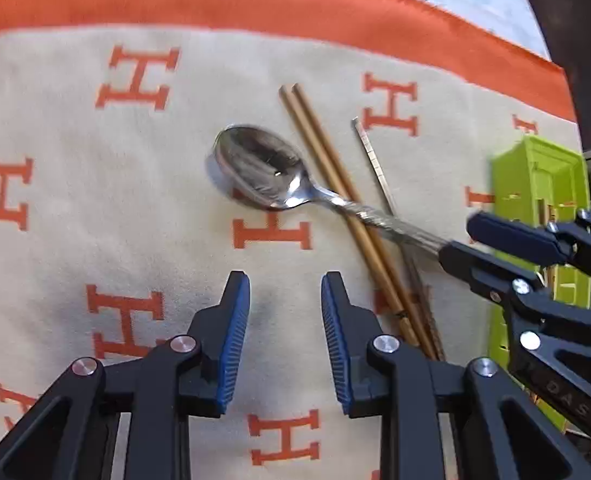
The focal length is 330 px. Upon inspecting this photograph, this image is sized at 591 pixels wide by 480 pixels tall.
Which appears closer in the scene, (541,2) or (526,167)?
(526,167)

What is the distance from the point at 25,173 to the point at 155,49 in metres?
0.12

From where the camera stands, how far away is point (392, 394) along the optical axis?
0.07m

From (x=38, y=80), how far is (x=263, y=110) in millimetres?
156

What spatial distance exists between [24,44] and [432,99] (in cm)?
31.2

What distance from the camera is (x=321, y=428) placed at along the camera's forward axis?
19.7cm

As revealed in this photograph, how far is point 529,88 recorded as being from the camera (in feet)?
0.90

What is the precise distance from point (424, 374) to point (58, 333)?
190 millimetres

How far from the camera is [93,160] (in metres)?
0.16

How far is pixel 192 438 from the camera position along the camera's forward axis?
17.5 cm

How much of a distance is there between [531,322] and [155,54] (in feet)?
0.81

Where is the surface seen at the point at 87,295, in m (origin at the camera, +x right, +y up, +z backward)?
(-0.117, -0.036, -0.162)

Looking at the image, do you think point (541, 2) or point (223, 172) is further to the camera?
point (541, 2)

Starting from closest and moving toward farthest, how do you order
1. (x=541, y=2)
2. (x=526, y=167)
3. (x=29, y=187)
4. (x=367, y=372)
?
(x=367, y=372), (x=29, y=187), (x=526, y=167), (x=541, y=2)

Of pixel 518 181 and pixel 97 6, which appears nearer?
pixel 97 6

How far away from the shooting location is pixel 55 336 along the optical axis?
15.5 cm

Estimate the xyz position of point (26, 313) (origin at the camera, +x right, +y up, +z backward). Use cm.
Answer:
(-15.9, -5.2, -15.0)

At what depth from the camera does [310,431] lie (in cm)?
19.5

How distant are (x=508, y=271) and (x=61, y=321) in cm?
23.7

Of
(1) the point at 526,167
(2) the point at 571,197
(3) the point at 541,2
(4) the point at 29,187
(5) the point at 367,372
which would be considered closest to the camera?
(5) the point at 367,372

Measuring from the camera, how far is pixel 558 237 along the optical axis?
13.0 centimetres

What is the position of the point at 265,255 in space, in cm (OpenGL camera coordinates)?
(-1.7, -0.9, -19.1)

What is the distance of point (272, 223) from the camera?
0.19 meters
